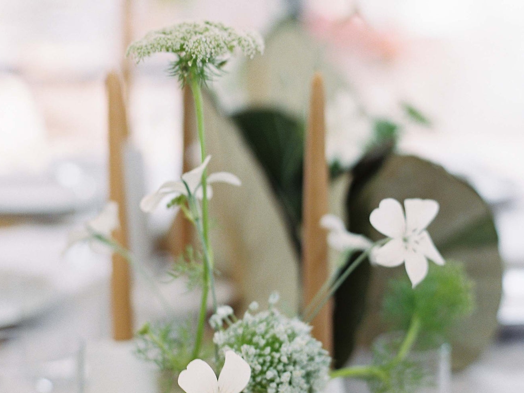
Can you tell how far the gold taper candle located at (316, 211) is from the camera? Around 74.6 cm
I want to know how far the large green leaf located at (447, 233) is from the camera. Around 86.8 cm
whats closer to the camera the green foliage sprig located at (416, 335) or the surface at (350, 128) The green foliage sprig located at (416, 335)
Is the surface at (334, 392) in front of the surface at (496, 258), as seen from the camera? Reply YES or NO. YES
distance from camera to the surface at (488, 366)? Around 90.4 cm
